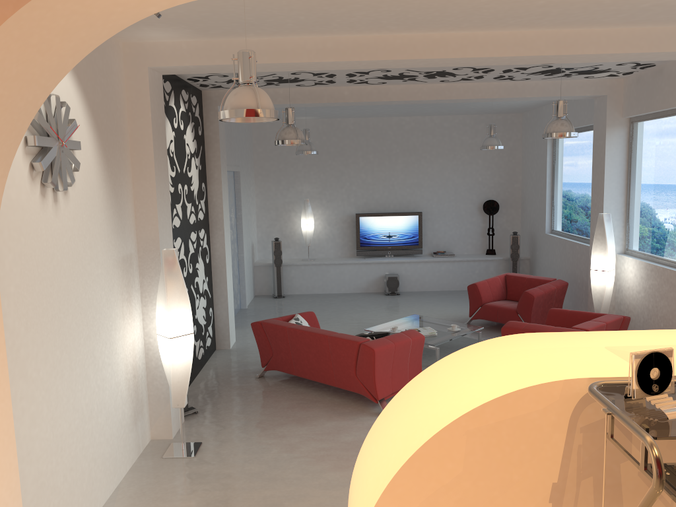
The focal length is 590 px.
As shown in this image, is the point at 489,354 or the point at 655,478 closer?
the point at 655,478

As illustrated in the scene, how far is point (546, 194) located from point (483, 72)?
444 cm

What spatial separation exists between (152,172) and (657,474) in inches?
179

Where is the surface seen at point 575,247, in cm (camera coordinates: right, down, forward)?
(379, -9, 931)

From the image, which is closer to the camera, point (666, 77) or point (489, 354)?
point (489, 354)

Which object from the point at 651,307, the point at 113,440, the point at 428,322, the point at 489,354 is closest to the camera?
the point at 489,354

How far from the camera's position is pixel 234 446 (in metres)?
5.18

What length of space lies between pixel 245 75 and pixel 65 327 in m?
1.97

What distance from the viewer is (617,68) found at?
6803 millimetres

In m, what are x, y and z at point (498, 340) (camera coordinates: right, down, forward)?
(0.60, 0.33, 2.20)

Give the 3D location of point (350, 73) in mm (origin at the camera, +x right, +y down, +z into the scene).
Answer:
(139, -2053, 6682)

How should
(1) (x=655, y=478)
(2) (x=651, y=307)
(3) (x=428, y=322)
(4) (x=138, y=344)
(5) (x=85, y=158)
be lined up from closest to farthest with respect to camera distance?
(1) (x=655, y=478) → (5) (x=85, y=158) → (4) (x=138, y=344) → (2) (x=651, y=307) → (3) (x=428, y=322)

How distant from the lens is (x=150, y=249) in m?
5.13

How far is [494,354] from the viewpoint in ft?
6.79

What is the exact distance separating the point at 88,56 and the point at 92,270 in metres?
1.55

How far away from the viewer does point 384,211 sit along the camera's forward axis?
1216 centimetres

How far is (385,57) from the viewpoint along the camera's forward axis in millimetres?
4902

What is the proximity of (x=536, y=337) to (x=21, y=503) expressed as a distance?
2.12 m

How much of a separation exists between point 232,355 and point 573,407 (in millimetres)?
6516

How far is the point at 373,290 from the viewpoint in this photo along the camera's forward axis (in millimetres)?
11774

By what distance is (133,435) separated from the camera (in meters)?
4.93

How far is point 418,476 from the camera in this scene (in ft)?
5.85

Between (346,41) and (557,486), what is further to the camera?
(346,41)
